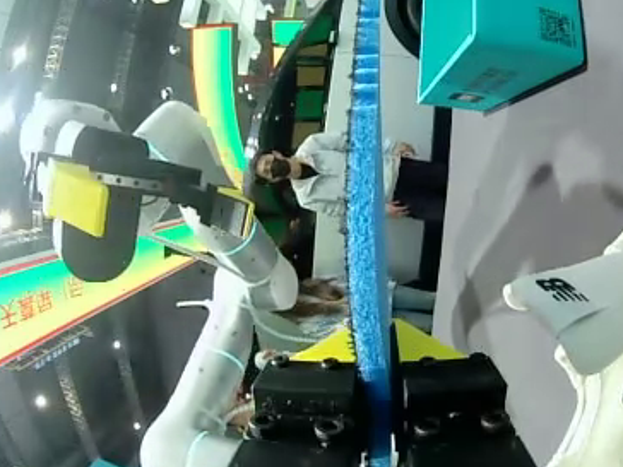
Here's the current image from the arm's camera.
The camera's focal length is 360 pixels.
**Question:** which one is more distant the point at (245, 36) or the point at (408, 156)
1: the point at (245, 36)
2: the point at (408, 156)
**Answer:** 1

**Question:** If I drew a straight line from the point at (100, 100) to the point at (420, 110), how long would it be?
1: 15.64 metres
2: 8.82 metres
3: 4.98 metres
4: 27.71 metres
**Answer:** 3

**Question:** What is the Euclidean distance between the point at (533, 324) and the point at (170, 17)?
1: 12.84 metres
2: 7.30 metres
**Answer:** 2

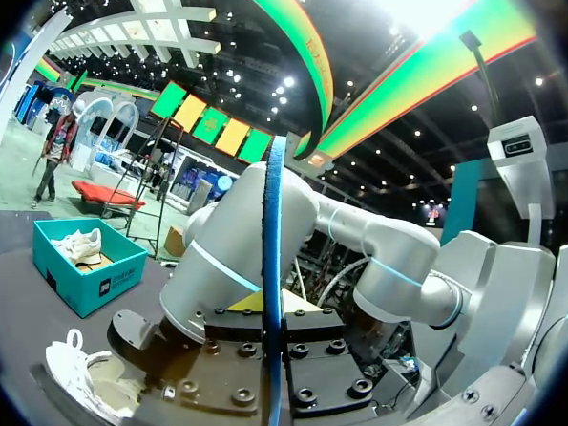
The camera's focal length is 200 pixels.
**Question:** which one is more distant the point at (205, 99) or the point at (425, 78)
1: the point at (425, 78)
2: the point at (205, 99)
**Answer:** 2

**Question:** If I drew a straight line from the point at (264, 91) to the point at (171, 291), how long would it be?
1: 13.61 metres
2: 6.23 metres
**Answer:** 2

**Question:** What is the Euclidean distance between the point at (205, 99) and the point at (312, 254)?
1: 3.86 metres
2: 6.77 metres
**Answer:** 2

